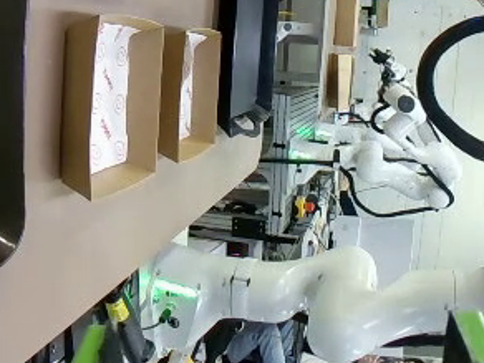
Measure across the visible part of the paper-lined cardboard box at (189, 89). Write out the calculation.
Real span ~ 15.0 cm
Edges: (185, 160), (193, 29)
Span in pixels = sqrt((193 - 185)**2 + (160 - 29)**2) = 131 px
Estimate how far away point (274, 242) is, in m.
2.782
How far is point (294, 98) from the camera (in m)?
2.717
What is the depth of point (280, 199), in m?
2.668
